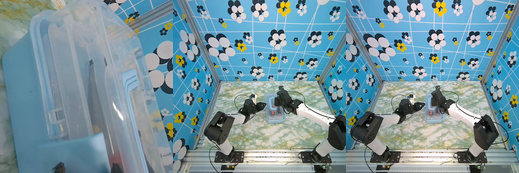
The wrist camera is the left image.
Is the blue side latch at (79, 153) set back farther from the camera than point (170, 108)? No.
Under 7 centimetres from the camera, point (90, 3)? No.
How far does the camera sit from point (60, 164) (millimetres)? Approx. 89 millimetres.
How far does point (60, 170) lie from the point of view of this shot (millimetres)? Approx. 85 millimetres.
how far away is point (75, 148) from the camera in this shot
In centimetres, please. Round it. Approx. 10 centimetres.
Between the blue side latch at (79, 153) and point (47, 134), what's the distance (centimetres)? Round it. Approx. 4 centimetres.
